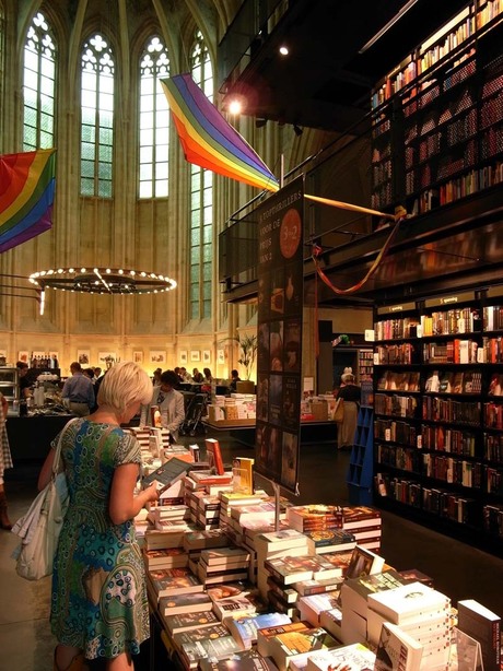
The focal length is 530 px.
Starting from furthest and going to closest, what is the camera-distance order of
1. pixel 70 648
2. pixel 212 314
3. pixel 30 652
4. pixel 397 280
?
pixel 212 314 → pixel 397 280 → pixel 30 652 → pixel 70 648

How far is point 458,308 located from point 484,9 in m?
3.15

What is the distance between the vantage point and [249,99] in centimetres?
846

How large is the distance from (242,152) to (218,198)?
59.5 feet

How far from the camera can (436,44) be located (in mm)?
6457

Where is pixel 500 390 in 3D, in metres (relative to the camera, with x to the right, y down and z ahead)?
(2.26, 0.50, 4.83)

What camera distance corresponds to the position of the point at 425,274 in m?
6.09

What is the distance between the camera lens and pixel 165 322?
990 inches

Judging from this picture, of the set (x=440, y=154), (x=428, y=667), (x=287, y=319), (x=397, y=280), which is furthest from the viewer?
(x=397, y=280)

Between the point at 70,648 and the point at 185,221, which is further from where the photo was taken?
the point at 185,221

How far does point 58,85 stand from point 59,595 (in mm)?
27195

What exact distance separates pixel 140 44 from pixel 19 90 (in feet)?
21.9

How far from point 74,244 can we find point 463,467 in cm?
2264

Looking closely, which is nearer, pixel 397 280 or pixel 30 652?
pixel 30 652

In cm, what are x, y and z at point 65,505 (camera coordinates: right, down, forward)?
(-71, 65, 202)

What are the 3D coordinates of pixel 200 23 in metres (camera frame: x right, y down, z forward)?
(-2.17, -13.32, 22.69)

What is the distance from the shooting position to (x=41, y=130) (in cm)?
2400

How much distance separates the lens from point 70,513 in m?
1.99

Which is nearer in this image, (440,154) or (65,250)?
(440,154)

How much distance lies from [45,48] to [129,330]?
1345 centimetres

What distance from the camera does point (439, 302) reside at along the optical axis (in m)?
5.66

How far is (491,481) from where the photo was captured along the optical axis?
16.1ft

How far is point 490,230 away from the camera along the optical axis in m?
4.29
